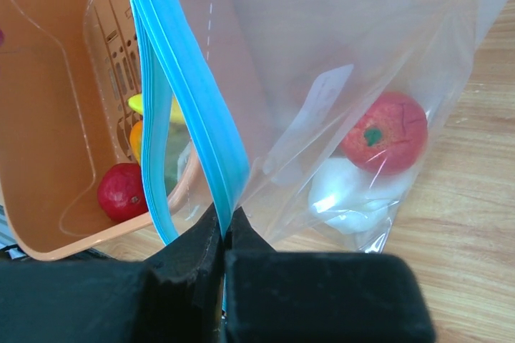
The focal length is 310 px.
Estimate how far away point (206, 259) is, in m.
0.082
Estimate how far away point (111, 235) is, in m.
0.231
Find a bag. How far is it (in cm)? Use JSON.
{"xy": [315, 85], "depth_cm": 32.6}
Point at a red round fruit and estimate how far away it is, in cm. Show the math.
Pixel: (382, 146)
Edge pixels: (363, 169), (418, 104)
Size in the image = √((418 - 363)² + (169 - 104)²) = 85 px
True size ≈ 7.5 cm
Depth = focal length × true size / size in the image = 310 × 7.5 / 85 = 27.4 cm
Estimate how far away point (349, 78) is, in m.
0.310
